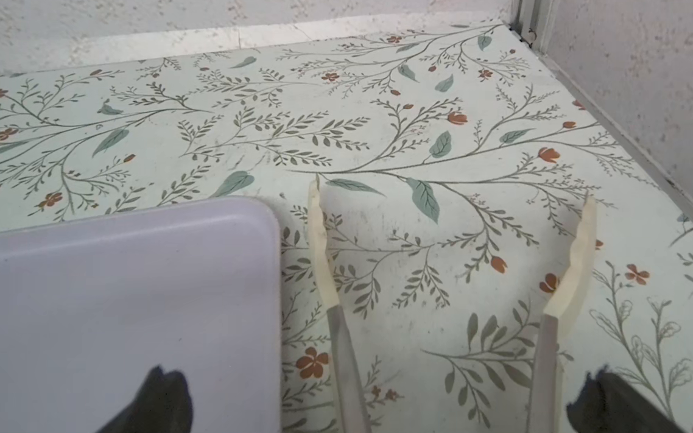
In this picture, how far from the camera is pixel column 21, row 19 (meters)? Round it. 0.44 meters
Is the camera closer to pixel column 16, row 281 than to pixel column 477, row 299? nope
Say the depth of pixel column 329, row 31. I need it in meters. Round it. 0.46 meters
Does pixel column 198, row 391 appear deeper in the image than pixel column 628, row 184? nope
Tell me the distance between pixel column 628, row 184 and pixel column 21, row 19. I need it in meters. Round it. 0.57 meters
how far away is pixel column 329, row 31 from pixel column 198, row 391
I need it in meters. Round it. 0.38 meters
